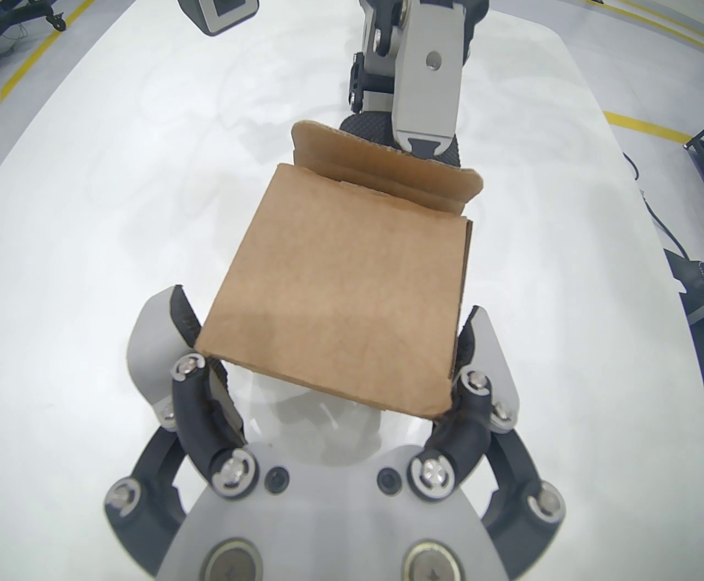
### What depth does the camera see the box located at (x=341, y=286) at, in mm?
92 millimeters.

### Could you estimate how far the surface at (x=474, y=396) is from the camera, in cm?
7.8 centimeters.

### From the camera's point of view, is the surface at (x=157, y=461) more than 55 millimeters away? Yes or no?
Yes.

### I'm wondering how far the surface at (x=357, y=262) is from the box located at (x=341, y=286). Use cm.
1.1 centimeters.

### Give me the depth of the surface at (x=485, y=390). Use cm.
8.0 centimeters.

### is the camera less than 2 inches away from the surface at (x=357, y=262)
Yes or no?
No.

